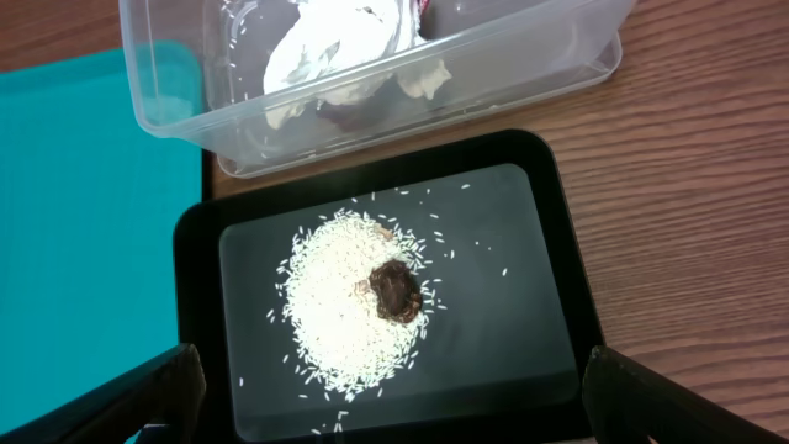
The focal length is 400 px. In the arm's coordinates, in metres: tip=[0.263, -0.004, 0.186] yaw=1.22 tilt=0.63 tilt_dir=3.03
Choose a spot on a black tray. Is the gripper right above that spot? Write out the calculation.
Black tray: pixel (466, 396)
Where the gripper would land: (438, 319)
Offset right in the picture ≈ 0.019 m
Offset up in the picture ≈ -0.052 m
Picture right, in the arm's axes = (cos(yaw), sin(yaw)) = (cos(1.22), sin(1.22)) = (0.344, 0.939)
Picture up, in the arm's axes = (-sin(yaw), cos(yaw)) = (-0.939, 0.344)
Move = offset right · picture right + offset up · picture up = 0.019 · (0.344, 0.939) + (-0.052) · (-0.939, 0.344) = (0.055, 0.000) m
New position = tip + move = (0.263, -0.004) + (0.055, 0.000) = (0.318, -0.004) m
Distance to move = √(0.055² + 0.000²) = 0.055 m
Lined up (within 0.02 m)? 0.055 ≥ 0.02, so no
